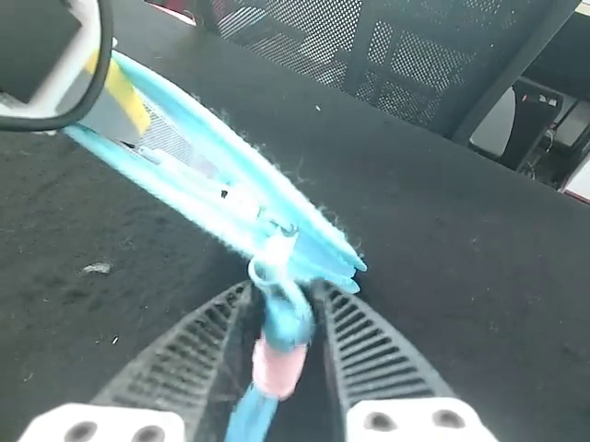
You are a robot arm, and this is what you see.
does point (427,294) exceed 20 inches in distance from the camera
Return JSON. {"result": false}
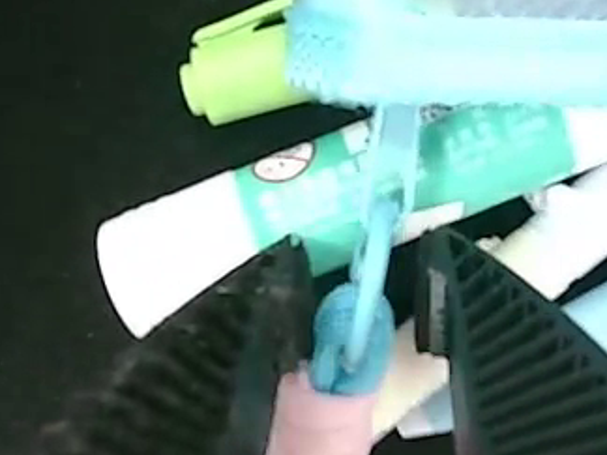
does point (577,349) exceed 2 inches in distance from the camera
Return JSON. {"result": true}
